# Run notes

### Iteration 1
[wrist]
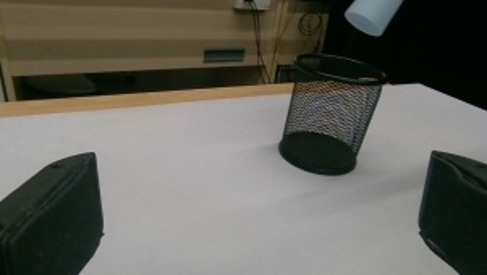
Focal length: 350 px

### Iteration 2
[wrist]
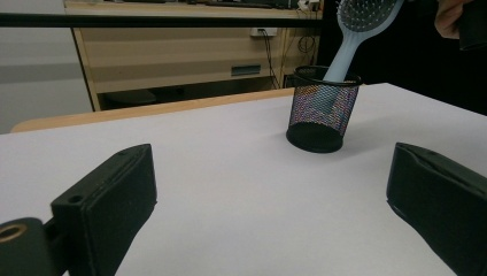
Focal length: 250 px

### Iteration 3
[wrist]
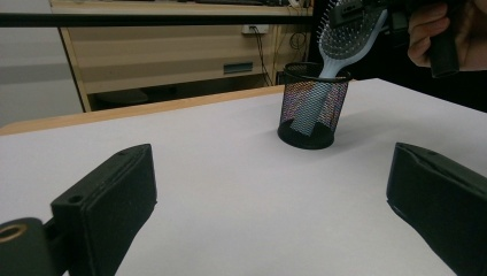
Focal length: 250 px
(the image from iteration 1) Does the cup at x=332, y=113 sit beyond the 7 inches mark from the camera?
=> yes
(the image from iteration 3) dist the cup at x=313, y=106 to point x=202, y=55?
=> 50.3 inches
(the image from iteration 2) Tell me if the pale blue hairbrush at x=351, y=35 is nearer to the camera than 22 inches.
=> yes
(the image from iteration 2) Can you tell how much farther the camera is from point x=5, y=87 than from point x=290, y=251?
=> 34.4 inches
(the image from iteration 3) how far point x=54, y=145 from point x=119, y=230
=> 12.7 inches
